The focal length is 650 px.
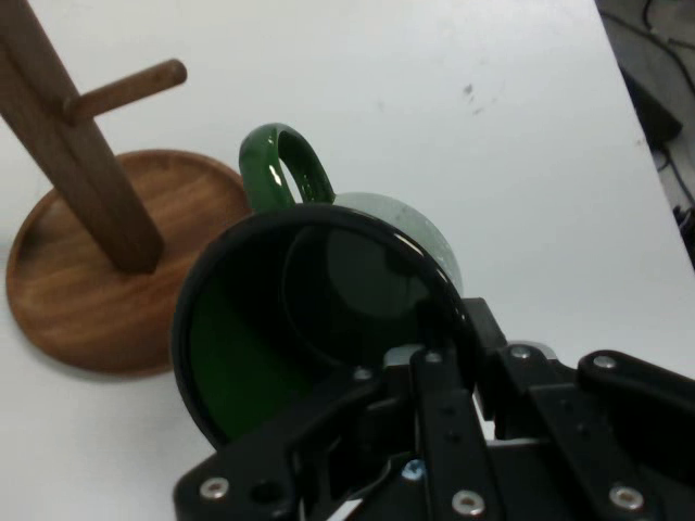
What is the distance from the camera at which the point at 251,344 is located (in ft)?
0.749

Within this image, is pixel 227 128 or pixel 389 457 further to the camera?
pixel 227 128

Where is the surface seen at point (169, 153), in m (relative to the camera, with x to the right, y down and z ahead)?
(-0.107, -0.064, 0.397)

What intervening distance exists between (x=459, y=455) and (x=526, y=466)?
0.55 inches

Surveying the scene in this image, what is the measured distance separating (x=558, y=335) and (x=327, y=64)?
0.246m

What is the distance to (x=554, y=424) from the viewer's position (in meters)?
0.113

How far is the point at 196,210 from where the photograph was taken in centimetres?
38.0

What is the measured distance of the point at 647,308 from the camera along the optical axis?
1.229ft

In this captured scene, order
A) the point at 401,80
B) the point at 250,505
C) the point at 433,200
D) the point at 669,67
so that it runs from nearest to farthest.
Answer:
1. the point at 250,505
2. the point at 433,200
3. the point at 401,80
4. the point at 669,67

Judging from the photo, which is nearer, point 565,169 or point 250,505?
point 250,505

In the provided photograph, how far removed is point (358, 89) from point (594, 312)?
21.4 centimetres

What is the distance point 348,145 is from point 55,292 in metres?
0.197

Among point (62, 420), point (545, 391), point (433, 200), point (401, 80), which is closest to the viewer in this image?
point (545, 391)

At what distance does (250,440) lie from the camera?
12.1cm

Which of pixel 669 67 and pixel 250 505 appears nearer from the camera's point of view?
pixel 250 505

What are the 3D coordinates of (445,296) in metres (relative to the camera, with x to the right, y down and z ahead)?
(0.026, 0.010, 0.176)

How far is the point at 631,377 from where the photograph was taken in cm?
13.7

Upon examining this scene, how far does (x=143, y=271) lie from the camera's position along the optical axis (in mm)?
354

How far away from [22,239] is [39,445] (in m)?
0.111

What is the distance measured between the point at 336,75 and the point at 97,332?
0.786 ft

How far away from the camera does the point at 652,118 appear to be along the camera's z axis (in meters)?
1.130

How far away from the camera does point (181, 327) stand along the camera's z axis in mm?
193

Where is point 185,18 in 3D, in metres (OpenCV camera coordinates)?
(-0.120, -0.178, 0.490)
